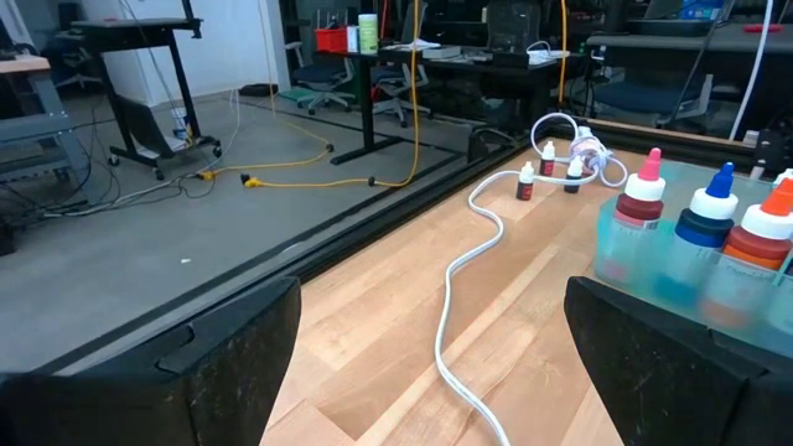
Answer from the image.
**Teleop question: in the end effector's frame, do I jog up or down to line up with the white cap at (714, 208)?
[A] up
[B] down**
[B] down

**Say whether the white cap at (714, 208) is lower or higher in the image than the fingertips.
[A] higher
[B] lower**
[A] higher

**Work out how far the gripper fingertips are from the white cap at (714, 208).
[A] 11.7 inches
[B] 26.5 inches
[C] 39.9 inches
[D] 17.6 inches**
[A] 11.7 inches

